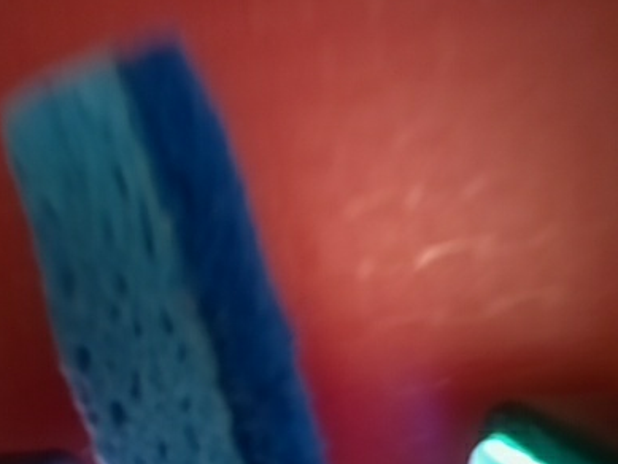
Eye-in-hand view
Looking through the camera, the surface at 599,78 is about 83 millimetres away.
Looking through the camera, the surface at 505,5 is about 83 millimetres away.
In camera coordinates, the surface at 178,46 has a depth of 80 millimetres.
Relative to the camera, the surface at 15,61 sits at a depth of 79 millimetres.
The distance from the camera to the surface at 512,78 comes out to 82 millimetres.
The surface at 167,45 appears at a camera distance of 80 millimetres.
